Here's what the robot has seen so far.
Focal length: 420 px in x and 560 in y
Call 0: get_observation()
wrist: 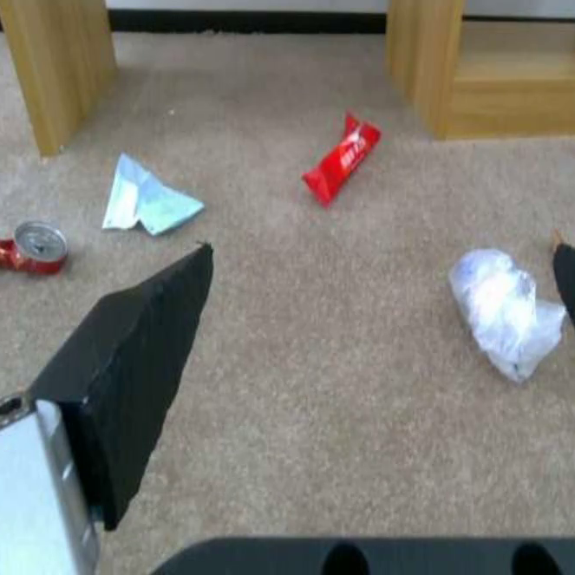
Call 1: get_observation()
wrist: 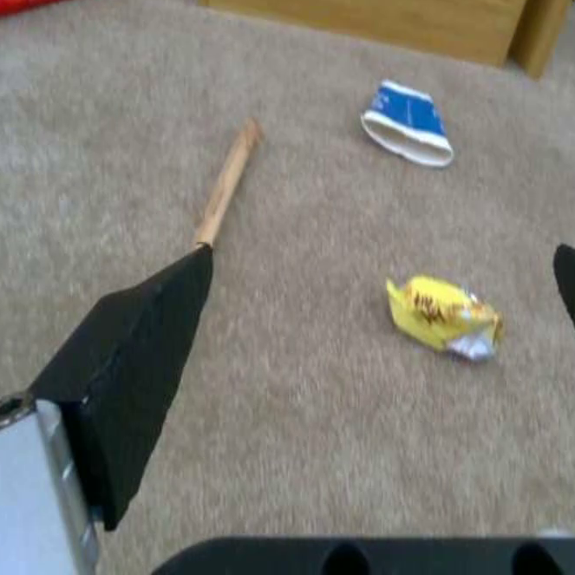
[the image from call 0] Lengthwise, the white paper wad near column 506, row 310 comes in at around 13 centimeters.
